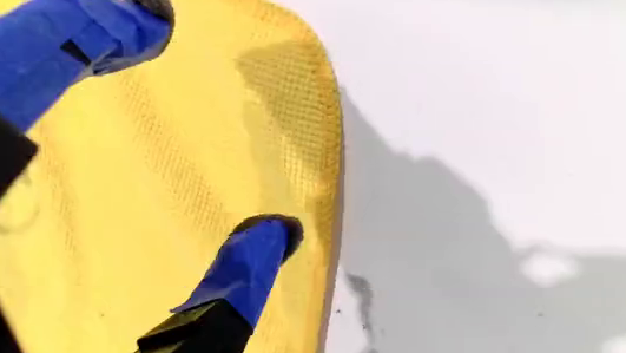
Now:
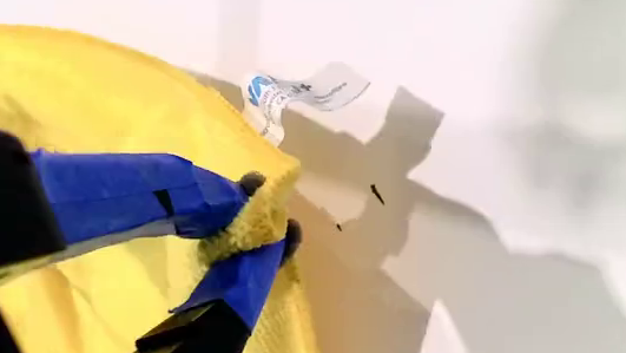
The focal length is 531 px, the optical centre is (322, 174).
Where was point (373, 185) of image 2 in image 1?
out of view
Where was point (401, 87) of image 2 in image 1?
out of view
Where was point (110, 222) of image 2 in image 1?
on the gripper
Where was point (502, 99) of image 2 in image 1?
out of view
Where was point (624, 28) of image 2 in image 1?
out of view
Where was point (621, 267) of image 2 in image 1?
[583, 27]
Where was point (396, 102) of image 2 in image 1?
out of view
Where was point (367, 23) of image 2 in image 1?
out of view
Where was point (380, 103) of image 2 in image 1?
out of view
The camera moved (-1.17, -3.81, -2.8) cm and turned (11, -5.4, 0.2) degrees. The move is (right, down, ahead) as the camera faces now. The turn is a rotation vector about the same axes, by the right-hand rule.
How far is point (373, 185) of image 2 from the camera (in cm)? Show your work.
Match in image 1: out of view, so can't triangulate
Depth ~ 20.1 cm
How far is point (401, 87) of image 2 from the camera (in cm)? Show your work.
Match in image 1: out of view, so can't triangulate
Depth ~ 19.4 cm
